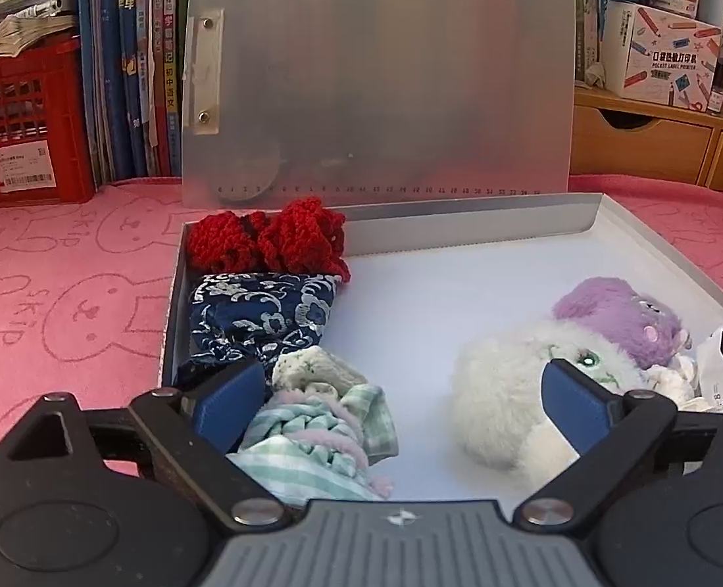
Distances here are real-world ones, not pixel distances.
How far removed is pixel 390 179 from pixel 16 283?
0.294 m

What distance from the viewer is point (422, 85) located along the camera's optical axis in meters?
0.359

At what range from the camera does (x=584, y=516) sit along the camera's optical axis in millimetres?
58

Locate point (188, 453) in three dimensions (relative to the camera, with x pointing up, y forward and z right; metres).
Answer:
(-0.028, 0.078, -0.030)

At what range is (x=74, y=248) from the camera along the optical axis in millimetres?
311

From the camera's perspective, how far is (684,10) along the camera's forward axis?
1.147 ft

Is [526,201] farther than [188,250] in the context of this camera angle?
Yes

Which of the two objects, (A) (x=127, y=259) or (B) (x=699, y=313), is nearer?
(B) (x=699, y=313)

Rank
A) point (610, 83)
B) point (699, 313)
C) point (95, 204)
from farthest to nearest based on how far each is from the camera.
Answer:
point (610, 83), point (95, 204), point (699, 313)

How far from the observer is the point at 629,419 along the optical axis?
86 millimetres

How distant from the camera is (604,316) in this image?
218 mm

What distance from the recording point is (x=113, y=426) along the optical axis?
0.297 feet

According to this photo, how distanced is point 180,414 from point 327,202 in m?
0.300

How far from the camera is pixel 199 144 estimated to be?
35.2cm

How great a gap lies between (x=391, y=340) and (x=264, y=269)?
7.6cm

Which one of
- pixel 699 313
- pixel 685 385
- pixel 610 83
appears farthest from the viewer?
pixel 610 83

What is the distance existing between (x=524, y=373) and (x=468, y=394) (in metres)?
0.023

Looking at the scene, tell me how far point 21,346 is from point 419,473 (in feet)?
0.732

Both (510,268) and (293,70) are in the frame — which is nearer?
(510,268)

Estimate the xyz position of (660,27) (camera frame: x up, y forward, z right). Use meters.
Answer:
(0.249, 0.353, 0.281)

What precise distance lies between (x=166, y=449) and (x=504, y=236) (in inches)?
11.55

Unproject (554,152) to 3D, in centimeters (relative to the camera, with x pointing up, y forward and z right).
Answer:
(11.6, 37.4, 15.9)

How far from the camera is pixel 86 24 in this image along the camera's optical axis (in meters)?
0.302
